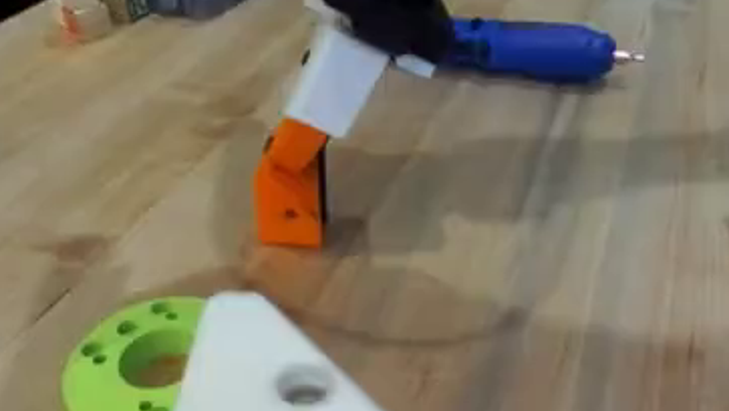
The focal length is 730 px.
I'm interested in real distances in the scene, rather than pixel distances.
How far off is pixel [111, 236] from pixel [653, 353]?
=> Around 32.4 cm, point to point.
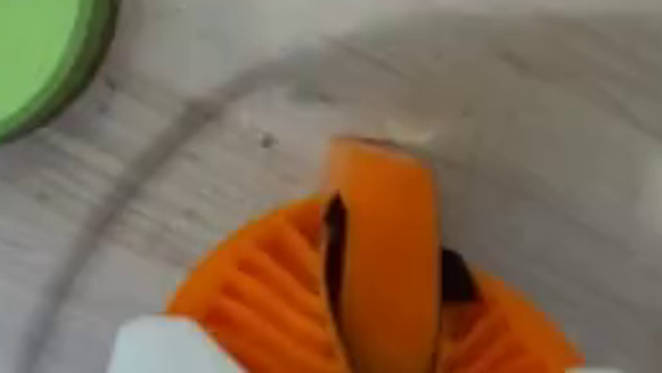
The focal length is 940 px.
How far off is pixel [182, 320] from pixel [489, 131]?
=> Around 11.6 cm, point to point.
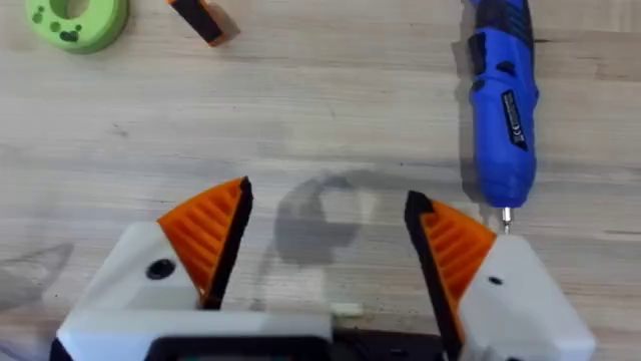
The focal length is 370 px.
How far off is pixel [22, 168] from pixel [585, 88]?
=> Around 53.7 cm, point to point.
